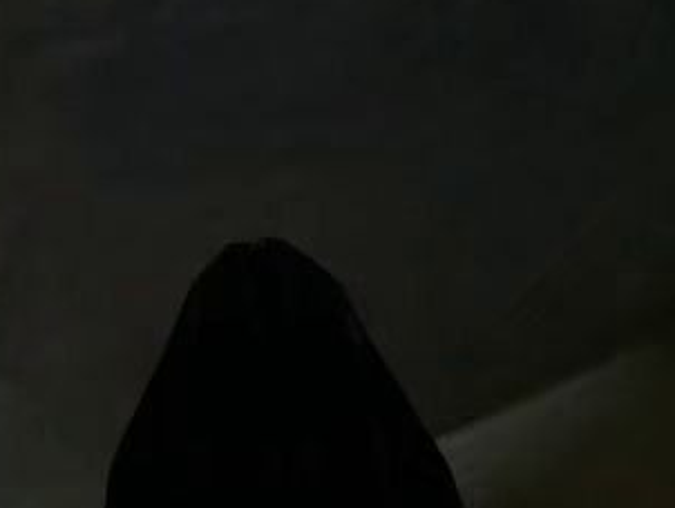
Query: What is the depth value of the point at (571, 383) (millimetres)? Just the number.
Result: 910
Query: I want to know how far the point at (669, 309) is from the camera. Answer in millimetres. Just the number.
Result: 878
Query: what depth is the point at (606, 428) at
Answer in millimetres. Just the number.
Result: 928
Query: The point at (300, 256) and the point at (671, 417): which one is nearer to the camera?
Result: point at (300, 256)
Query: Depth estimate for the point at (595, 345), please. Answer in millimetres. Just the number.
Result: 861
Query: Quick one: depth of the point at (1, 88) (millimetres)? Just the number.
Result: 181
